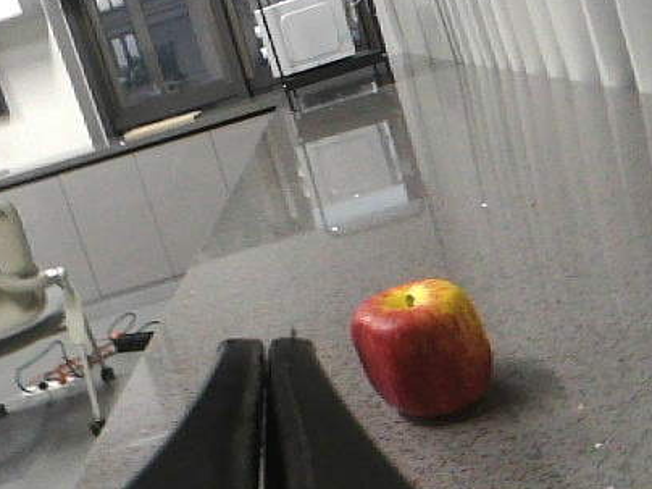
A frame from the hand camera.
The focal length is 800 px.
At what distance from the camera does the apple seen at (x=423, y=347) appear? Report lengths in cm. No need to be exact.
41
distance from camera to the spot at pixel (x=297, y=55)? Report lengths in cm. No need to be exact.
269
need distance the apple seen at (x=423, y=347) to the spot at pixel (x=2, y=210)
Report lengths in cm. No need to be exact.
235
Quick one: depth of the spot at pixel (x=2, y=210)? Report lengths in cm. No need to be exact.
249
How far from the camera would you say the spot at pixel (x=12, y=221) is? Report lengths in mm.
2515
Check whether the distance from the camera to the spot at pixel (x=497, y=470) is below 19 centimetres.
no
